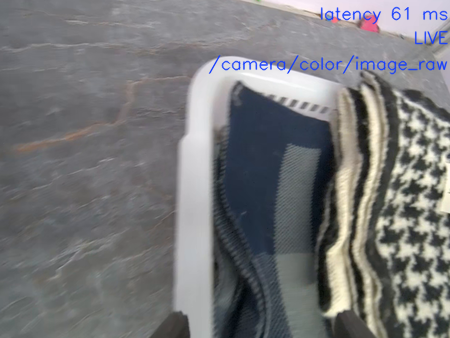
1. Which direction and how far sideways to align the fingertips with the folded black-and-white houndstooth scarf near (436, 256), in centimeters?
Right by 15.0 centimetres.
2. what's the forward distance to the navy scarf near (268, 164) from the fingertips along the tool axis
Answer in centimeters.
10.9 centimetres.
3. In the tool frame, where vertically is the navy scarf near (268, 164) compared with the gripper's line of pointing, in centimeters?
Up by 1.6 centimetres.
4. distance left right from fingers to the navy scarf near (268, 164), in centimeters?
Right by 0.9 centimetres.
